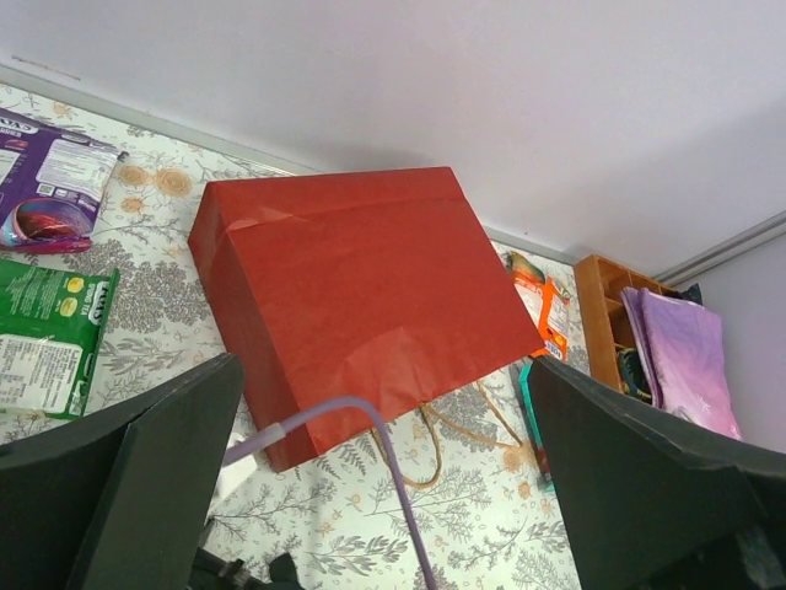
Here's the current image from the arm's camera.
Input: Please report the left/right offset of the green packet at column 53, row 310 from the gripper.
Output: Left 11.5 in.
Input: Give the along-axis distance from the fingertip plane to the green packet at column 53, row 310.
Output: Roughly 6.9 in.
